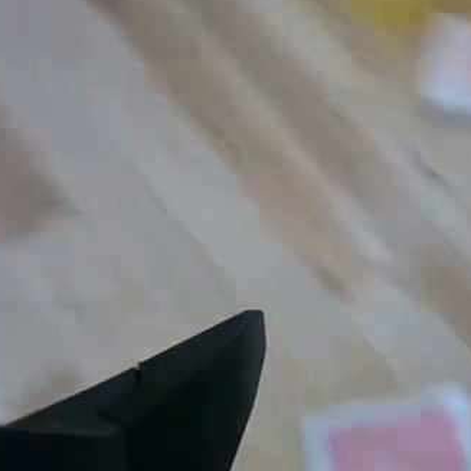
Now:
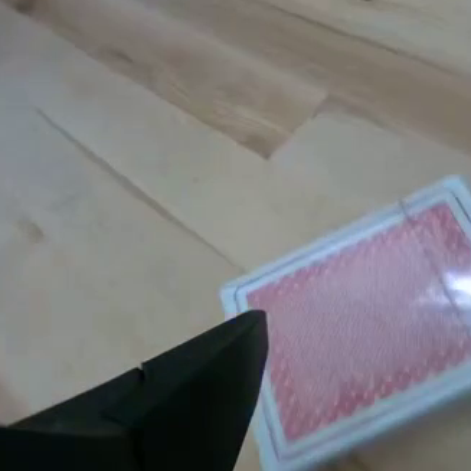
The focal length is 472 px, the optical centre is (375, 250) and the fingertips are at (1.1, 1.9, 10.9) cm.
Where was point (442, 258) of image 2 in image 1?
[445, 446]
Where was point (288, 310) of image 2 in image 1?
[355, 450]
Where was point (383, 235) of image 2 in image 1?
[418, 417]
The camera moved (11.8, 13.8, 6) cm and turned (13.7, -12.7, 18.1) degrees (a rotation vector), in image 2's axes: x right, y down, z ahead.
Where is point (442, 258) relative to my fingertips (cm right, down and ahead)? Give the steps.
In image 1: (445, 446)
Lens distortion: small
Without the rotation = (445, 446) rotated by (-13.7, 12.7, -18.1) degrees = (669, 559)
Shift in y = 559 − 258 = 301 px
Pixels from centre = 559 − 250 = 309 px
Depth = (focal length × move down − pixels from centre × move ahead) / shift = (472 × 13.8 − 309 × 6) / 301 = (6513.6 − 1854) / 301 = 4659.6 / 301 = 15.5 cm
Right of the camera = (x − centre x) × depth / focal length = (442 − 375) × 15.5 / 472 = 2.2 cm
Down from the camera = (y − centre y) × depth / focal length = (258 − 250) × 15.5 / 472 = 0.3 cm
Offset = (right, down, depth) − fingertips = (2.2, 0.3, 15.5) − (1.1, 1.9, 10.9) = (1.1, -1.6, 4.6) cm
If I closed now, would that point be between the fingertips? no
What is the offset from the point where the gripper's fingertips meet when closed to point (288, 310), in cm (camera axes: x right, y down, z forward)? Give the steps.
In image 1: (355, 450)
Lens distortion: small
Without the rotation = (355, 450) rotated by (-13.7, 12.7, -18.1) degrees = (560, 587)
Shift in y = 587 − 310 = 277 px
Pixels from centre = 587 − 250 = 337 px
Depth = (focal length × move down − pixels from centre × move ahead) / shift = (472 × 13.8 − 337 × 6) / 277 = (6513.6 − 2022) / 277 = 4491.6 / 277 = 16.2 cm
Right of the camera = (x − centre x) × depth / focal length = (288 − 375) × 16.2 / 472 = -3.0 cm
Down from the camera = (y − centre y) × depth / focal length = (310 − 250) × 16.2 / 472 = 2.1 cm
Offset = (right, down, depth) − fingertips = (-3.0, 2.1, 16.2) − (1.1, 1.9, 10.9) = (-4.1, 0.2, 5.3) cm
If I closed now, would that point be between the fingertips? no
